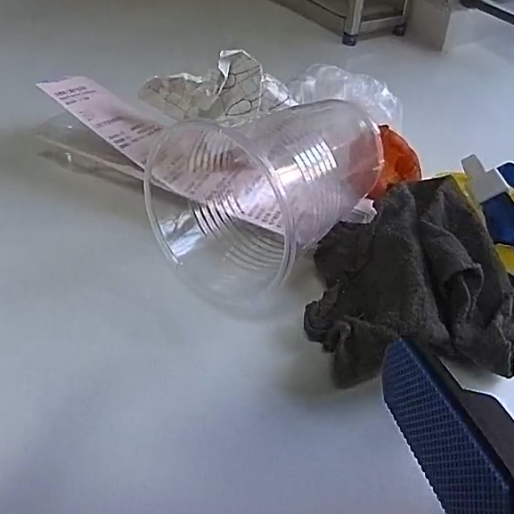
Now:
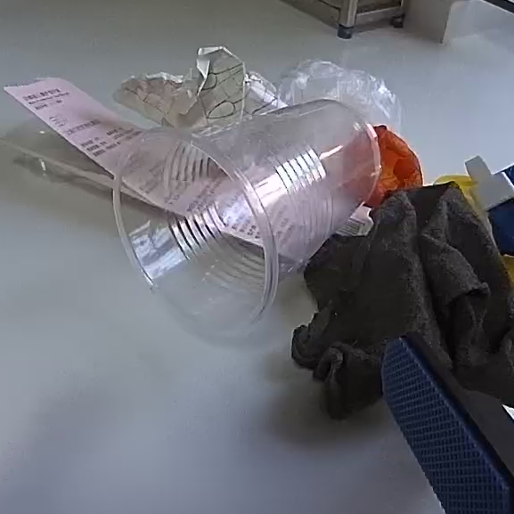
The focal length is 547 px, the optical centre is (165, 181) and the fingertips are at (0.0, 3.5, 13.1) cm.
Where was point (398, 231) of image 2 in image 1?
[399, 217]
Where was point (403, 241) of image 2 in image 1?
[404, 226]
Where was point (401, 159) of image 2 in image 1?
[402, 156]
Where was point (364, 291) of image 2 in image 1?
[369, 270]
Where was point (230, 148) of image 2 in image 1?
[247, 141]
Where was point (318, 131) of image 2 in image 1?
[328, 127]
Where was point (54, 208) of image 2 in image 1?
[78, 198]
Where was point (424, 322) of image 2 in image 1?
[423, 296]
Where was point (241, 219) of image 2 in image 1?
[257, 207]
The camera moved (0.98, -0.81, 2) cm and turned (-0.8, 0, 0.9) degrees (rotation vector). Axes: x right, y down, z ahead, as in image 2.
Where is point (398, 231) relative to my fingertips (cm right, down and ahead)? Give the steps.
Match in image 1: (399, 217)
Lens distortion: large, but it mostly cancels out here
With the camera's turn undone = (399, 217) rotated by (0.8, 0, -0.9) degrees = (399, 206)
Disparity in y = 206 - 231 = -25 px
Pixels from centre = 206 - 181 = 25 px
Depth = (focal length · move down - pixels from centre · move ahead) / disparity = (547 · (-0.81) - 25 · 2) / (-25) = (-443.07 - 50) / (-25) = -493.07 / (-25) = 19.7 cm
Right of the camera ≈ 9.0 cm
Down from the camera ≈ 1.9 cm
From the fingertips = (right, down, depth) - fingertips = (9.0, 1.9, 19.7) - (0.0, 3.5, 13.1) = (9.0, -1.6, 6.6) cm
If I closed now, would that point be between the fingertips? no
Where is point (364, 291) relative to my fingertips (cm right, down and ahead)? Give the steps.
Match in image 1: (369, 270)
Lens distortion: large, but it mostly cancels out here
With the camera's turn undone = (369, 270) rotated by (0.8, 0, -0.9) degrees = (370, 259)
Disparity in y = 259 - 291 = -32 px
Pixels from centre = 259 - 181 = 78 px
Depth = (focal length · move down - pixels from centre · move ahead) / disparity = (547 · (-0.81) - 78 · 2) / (-32) = (-443.07 - 156) / (-32) = -599.07 / (-32) = 18.7 cm
Right of the camera ≈ 7.3 cm
Down from the camera ≈ 4.0 cm
From the fingertips = (right, down, depth) - fingertips = (7.3, 4.0, 18.7) - (0.0, 3.5, 13.1) = (7.3, 0.5, 5.6) cm
If I closed now, would that point be between the fingertips? no
